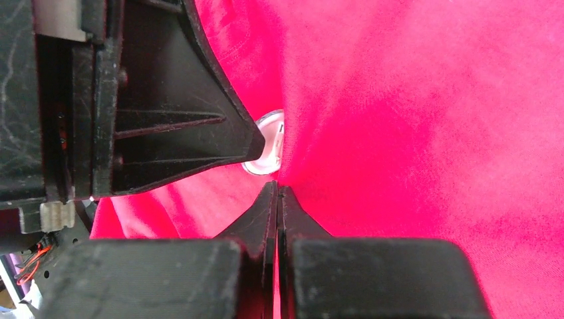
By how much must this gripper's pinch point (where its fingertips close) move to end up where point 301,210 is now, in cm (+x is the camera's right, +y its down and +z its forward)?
(1.0, 0.2, -4.3)

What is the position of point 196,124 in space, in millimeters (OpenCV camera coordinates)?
(-35, -15, 116)

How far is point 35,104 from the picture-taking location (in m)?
0.064

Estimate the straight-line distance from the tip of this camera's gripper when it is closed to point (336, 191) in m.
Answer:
0.038

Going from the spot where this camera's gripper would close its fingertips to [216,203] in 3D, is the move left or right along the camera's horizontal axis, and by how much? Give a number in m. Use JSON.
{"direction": "left", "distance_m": 0.043}

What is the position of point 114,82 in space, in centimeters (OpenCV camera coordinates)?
(-4.6, -2.2, 7.8)

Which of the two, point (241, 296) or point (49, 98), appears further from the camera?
point (49, 98)

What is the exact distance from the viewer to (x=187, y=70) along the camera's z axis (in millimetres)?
105

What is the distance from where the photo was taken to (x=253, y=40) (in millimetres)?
192

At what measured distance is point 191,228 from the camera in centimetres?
19.9

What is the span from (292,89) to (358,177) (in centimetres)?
6.5

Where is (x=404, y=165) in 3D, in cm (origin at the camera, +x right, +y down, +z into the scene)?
(6.6, 0.2, 15.6)

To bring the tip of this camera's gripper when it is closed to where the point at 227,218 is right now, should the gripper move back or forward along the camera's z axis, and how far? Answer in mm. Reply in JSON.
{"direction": "forward", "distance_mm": 44}

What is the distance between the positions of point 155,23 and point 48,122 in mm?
43

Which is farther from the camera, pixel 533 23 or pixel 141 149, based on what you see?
pixel 533 23

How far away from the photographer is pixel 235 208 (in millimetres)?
191

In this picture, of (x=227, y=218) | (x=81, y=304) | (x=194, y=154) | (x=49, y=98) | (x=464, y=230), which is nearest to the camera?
(x=81, y=304)

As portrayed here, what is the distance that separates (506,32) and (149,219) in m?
0.235

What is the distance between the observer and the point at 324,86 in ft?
0.553

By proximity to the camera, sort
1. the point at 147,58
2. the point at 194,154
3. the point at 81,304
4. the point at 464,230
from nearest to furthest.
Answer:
the point at 81,304
the point at 147,58
the point at 194,154
the point at 464,230

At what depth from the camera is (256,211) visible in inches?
4.08

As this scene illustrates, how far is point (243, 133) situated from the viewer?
141 millimetres

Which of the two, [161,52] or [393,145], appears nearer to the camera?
[161,52]

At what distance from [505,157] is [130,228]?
0.750 feet

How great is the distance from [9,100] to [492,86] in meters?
0.189

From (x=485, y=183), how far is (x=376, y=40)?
96 millimetres

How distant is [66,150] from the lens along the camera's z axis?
0.080 metres
